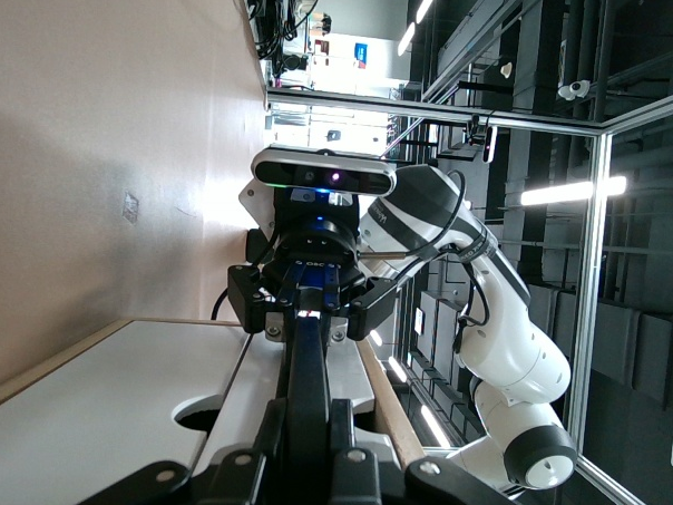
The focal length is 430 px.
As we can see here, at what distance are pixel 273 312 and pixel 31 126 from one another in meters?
0.171

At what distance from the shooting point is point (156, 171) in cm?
44.0

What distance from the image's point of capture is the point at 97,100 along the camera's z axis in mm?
308

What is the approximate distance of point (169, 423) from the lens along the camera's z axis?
0.202 metres

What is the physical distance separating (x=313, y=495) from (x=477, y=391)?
62.4 cm

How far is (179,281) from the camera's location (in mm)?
545

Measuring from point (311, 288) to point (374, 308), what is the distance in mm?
49

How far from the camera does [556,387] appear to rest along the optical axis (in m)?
0.578

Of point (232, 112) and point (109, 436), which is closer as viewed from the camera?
point (109, 436)

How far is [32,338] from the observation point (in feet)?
0.811

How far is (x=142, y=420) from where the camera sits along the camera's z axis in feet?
0.668

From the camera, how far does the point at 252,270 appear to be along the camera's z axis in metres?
0.322

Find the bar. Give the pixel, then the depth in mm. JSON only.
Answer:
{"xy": [309, 369], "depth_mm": 168}

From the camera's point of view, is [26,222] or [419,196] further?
[419,196]

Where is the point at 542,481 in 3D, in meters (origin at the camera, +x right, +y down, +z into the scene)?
(0.263, 0.292, 0.541)

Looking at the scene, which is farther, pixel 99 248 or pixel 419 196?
pixel 419 196

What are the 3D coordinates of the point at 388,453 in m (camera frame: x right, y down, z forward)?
(0.022, 0.086, 0.183)

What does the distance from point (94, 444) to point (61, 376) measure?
0.084 metres
